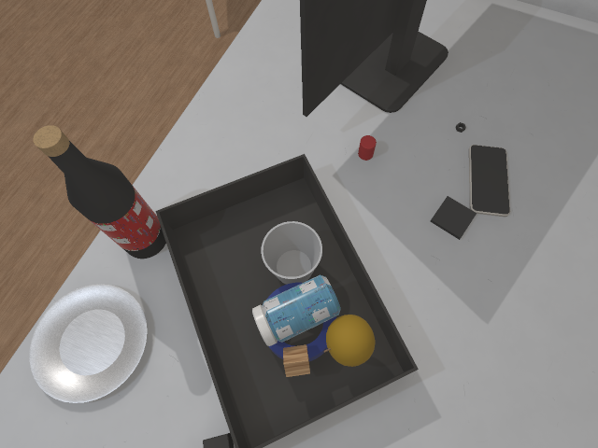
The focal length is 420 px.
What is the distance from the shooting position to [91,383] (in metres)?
0.64

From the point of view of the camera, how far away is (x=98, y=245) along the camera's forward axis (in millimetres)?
741

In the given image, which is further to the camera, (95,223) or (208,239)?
(208,239)

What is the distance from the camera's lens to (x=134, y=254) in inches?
27.91

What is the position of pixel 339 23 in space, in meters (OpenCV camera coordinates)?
(0.059, -0.290, 0.608)

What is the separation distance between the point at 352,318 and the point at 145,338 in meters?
0.32

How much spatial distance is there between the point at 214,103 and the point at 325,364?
0.55 meters

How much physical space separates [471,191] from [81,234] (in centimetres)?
150.6

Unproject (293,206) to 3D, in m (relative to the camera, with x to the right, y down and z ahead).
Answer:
(-0.009, -0.031, 0.757)

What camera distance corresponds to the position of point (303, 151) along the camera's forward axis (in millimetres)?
806

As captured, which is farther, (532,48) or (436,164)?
(532,48)

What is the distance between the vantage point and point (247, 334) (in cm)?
67.0

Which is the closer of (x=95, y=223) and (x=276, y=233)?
(x=95, y=223)

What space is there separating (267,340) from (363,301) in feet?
0.61

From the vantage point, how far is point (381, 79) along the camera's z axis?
0.86m

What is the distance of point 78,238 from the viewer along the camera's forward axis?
1691 millimetres

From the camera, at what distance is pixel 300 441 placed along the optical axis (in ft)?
2.00
